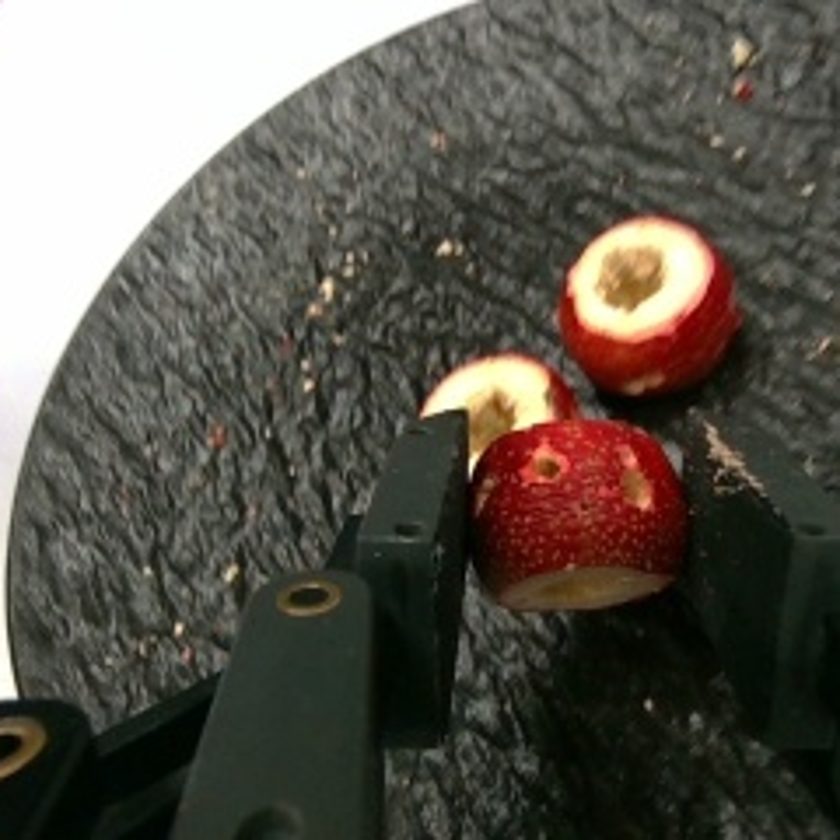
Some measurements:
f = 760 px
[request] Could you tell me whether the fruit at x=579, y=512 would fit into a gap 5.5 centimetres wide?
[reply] yes
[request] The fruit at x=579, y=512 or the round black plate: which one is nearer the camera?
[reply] fruit
